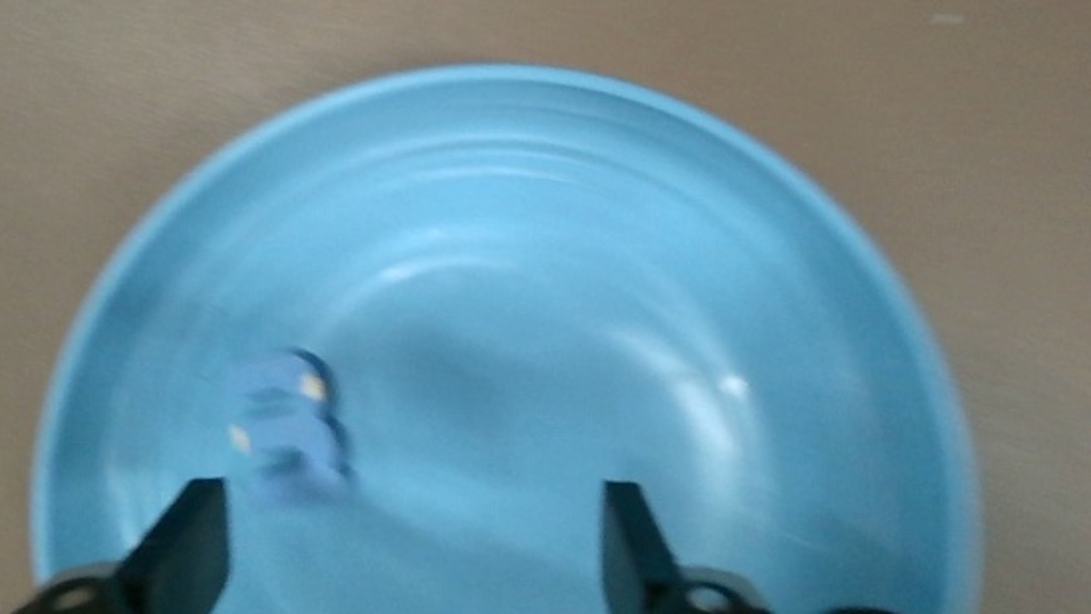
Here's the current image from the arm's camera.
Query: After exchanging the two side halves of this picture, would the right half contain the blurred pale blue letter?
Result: yes
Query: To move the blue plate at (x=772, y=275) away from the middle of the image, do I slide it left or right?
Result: right
